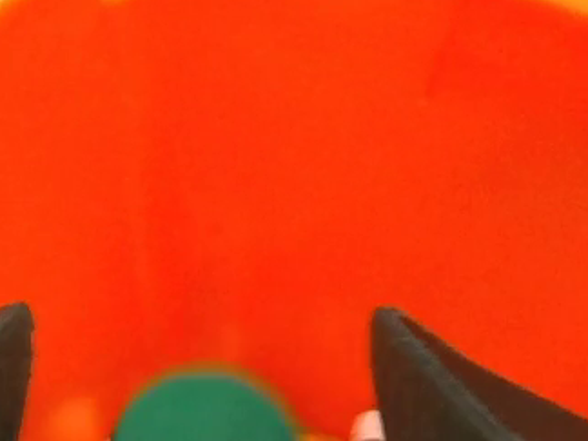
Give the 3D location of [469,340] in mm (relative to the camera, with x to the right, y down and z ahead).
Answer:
(75, 52, 313)

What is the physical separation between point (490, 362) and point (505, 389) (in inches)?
8.83

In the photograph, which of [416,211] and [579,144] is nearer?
[579,144]

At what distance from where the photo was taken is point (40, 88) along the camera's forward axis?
204mm

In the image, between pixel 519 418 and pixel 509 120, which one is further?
pixel 509 120

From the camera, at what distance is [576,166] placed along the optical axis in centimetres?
22.9

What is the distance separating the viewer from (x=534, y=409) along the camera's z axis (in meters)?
0.095

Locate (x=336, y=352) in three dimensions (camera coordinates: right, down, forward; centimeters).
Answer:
(2.1, 6.8, 36.9)

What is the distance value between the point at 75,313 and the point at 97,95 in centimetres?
9.9

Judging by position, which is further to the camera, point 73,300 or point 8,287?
point 73,300

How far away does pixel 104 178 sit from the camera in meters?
0.261

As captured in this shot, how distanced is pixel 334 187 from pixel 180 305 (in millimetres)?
135

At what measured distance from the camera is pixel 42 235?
0.239 m

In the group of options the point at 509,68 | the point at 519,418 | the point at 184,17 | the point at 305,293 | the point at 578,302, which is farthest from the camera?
the point at 305,293

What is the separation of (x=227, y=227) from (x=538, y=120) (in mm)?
155

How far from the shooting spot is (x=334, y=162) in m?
0.278

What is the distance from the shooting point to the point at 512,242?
26.3 centimetres

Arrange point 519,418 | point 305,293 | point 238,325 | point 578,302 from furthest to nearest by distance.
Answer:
point 238,325 → point 305,293 → point 578,302 → point 519,418

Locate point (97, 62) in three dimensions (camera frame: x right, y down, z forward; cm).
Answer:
(-6.3, -5.0, 22.3)

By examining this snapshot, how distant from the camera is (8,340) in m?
0.127

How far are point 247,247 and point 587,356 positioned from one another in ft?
0.499

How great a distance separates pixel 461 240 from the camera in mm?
274
